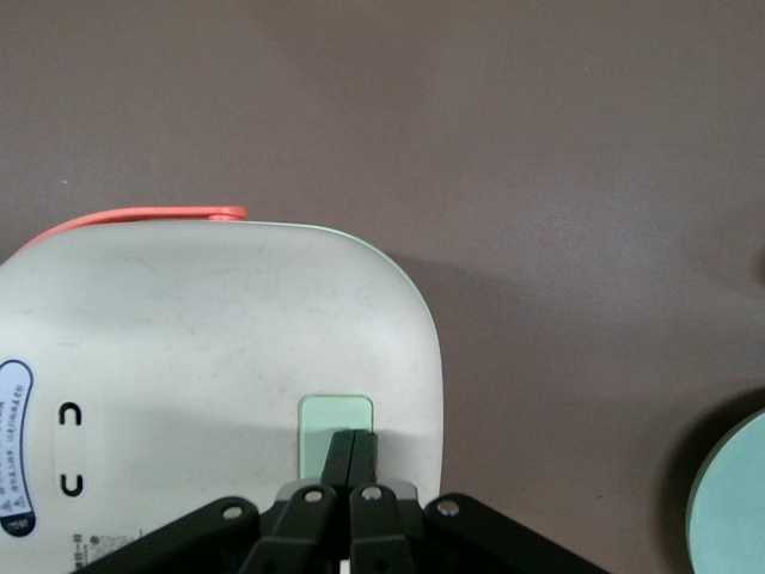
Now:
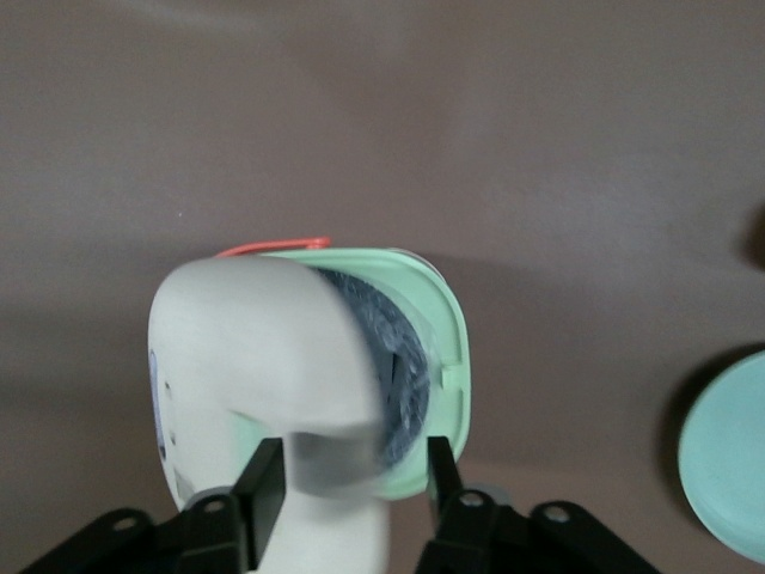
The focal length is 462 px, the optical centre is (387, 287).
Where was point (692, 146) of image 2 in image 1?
[713, 144]
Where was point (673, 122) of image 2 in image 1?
[692, 113]
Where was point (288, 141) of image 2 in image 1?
[217, 97]
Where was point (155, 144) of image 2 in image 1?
[37, 85]
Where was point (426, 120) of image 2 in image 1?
[395, 85]
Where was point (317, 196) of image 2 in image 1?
[250, 171]
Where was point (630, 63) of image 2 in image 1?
[645, 39]
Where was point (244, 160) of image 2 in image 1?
[157, 117]
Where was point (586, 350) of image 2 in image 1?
[578, 387]
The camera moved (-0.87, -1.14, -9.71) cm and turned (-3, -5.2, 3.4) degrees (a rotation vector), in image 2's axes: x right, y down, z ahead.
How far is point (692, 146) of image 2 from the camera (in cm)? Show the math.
Same point in image 1: (713, 144)
Lens distortion: small
Without the rotation = (713, 144) rotated by (3, 5.2, -3.4) degrees = (777, 83)
Parallax in x = 777 - 692 = 85 px
Pixels from centre = 777 - 387 = 390 px
Depth = (focal length · move right - pixels from centre · move ahead) / parallax = (462 · (-0.87) - 390 · (-9.71)) / 85 = (-401.94 - (-3786.9)) / 85 = 3384.96 / 85 = 39.8 cm
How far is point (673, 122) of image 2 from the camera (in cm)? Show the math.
Same point in image 1: (692, 113)
Lens distortion: small
Without the rotation = (692, 113) rotated by (3, 5.2, -3.4) degrees = (752, 51)
Parallax in x = 752 - 673 = 79 px
Pixels from centre = 752 - 387 = 365 px
Depth = (focal length · move right - pixels from centre · move ahead) / parallax = (462 · (-0.87) - 365 · (-9.71)) / 79 = (-401.94 - (-3544.15)) / 79 = 3142.21 / 79 = 39.8 cm
